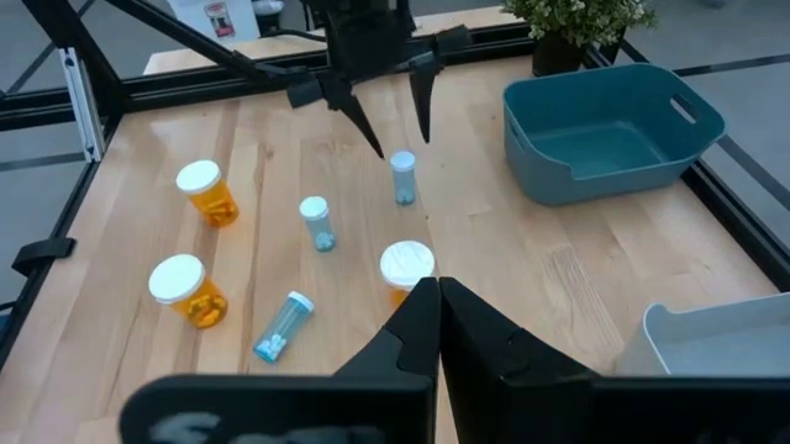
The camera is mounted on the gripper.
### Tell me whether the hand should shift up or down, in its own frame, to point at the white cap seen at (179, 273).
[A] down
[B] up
A

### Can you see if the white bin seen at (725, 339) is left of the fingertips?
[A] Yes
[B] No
B

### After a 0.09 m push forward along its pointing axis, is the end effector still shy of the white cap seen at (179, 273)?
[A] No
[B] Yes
B

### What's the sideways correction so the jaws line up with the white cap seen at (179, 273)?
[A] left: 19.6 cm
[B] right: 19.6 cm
A

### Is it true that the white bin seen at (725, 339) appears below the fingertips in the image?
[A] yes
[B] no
A

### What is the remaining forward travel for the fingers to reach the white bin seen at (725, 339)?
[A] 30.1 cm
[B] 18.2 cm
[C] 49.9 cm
B

